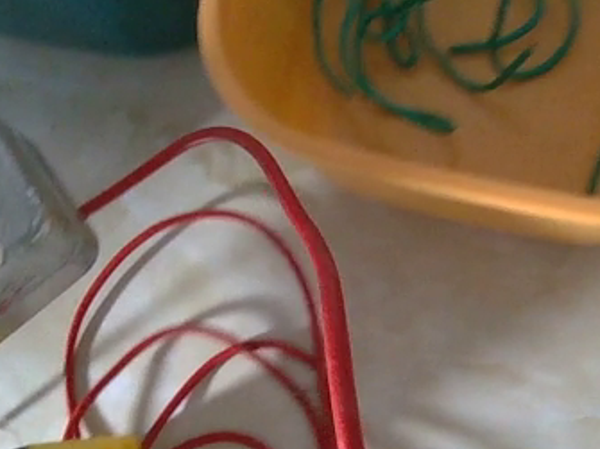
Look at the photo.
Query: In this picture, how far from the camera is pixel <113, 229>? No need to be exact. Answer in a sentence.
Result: It's 27 centimetres away.
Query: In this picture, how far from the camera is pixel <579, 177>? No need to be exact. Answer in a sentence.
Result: It's 23 centimetres away.
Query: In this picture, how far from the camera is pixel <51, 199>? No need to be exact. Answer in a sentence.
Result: It's 16 centimetres away.
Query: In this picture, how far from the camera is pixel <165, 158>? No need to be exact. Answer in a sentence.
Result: It's 27 centimetres away.
